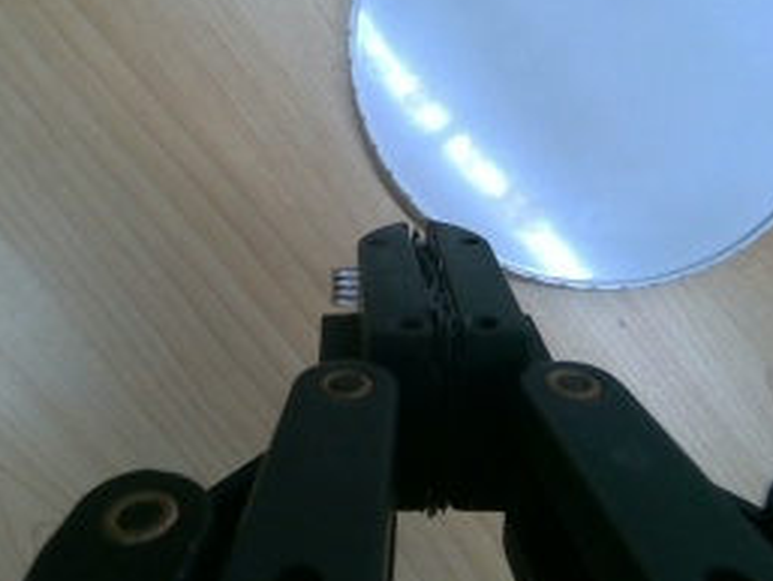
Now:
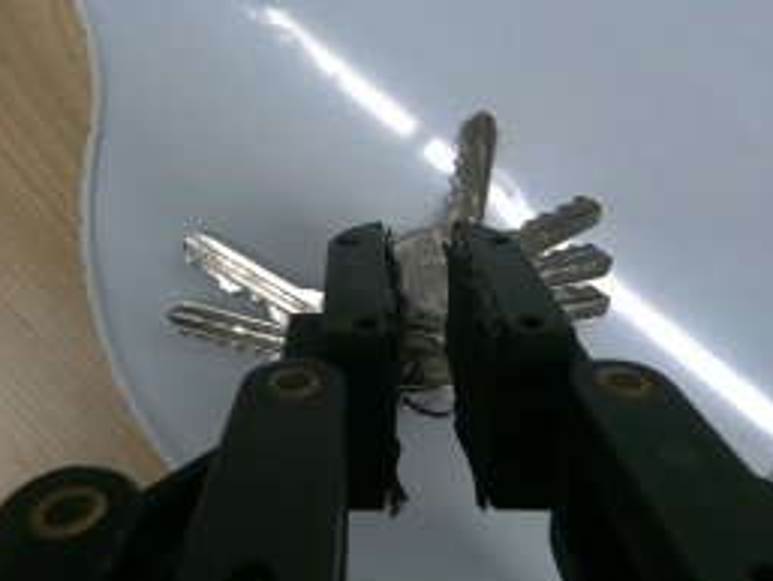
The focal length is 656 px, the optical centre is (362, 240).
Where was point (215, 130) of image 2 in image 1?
out of view
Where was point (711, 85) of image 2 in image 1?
out of view
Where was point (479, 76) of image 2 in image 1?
out of view
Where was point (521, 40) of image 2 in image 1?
out of view
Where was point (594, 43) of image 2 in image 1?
out of view
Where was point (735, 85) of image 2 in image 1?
out of view
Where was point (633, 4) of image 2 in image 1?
out of view
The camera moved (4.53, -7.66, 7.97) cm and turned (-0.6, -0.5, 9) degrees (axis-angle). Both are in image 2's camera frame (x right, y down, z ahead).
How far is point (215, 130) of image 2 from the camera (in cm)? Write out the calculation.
Match in image 1: out of view, so can't triangulate
Estimated depth ≈ 14.0 cm
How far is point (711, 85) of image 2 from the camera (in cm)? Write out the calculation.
Match in image 1: out of view, so can't triangulate
Estimated depth ≈ 13.9 cm
